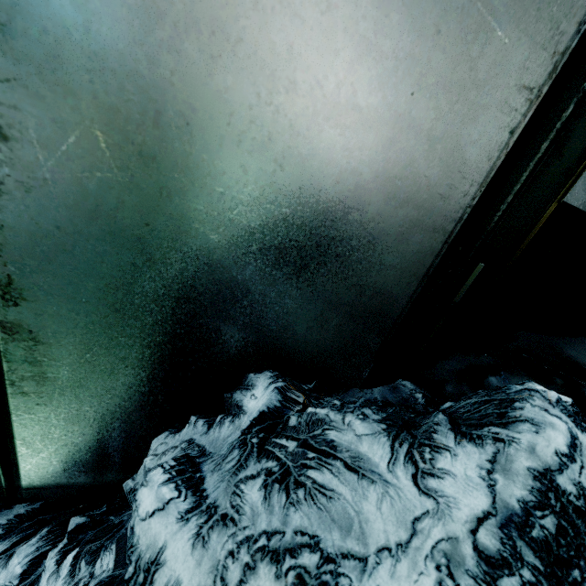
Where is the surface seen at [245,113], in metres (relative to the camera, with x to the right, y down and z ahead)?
(-0.13, -0.51, 0.83)

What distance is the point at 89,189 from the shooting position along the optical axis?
0.84 m

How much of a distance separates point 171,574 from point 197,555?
59 millimetres

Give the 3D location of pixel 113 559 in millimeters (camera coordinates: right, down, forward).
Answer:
(-662, 987, 1083)

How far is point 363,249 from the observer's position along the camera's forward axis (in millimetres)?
1167

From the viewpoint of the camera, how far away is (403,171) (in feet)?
3.39

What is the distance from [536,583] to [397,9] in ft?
4.23

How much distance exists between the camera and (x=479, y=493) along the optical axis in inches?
21.8

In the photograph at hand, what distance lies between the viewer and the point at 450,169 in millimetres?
1070

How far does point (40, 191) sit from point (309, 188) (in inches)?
30.7

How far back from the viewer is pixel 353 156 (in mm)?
965

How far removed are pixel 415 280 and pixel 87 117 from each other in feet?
4.21

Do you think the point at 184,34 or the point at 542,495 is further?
the point at 184,34

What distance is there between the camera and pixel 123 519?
4.66 ft

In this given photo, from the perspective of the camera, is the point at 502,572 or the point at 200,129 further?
the point at 200,129

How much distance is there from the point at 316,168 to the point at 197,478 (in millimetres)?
1002

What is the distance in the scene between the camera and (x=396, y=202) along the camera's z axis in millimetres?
1092

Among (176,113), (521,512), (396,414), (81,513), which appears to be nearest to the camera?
(521,512)

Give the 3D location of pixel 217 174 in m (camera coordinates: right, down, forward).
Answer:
(-0.23, -0.36, 0.90)

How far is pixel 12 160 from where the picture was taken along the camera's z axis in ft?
2.52

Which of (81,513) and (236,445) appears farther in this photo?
(81,513)

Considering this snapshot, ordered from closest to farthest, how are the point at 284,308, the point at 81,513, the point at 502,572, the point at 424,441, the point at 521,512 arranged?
the point at 502,572 → the point at 521,512 → the point at 424,441 → the point at 284,308 → the point at 81,513

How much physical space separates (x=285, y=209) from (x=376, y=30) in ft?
1.77
